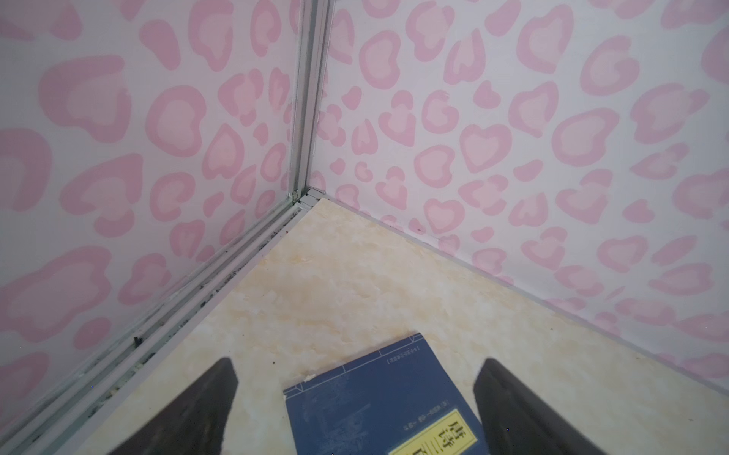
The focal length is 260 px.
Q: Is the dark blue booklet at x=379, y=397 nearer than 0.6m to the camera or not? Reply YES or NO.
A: YES
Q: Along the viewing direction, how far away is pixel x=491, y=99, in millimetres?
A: That's 364mm.
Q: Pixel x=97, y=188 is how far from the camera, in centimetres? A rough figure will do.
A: Depth: 23cm.
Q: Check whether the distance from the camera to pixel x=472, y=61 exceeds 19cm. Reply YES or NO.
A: YES
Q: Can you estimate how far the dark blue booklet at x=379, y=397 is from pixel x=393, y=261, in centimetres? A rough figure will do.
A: About 21cm apart.
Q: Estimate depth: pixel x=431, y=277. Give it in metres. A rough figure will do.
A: It's roughly 0.44m from the lens.
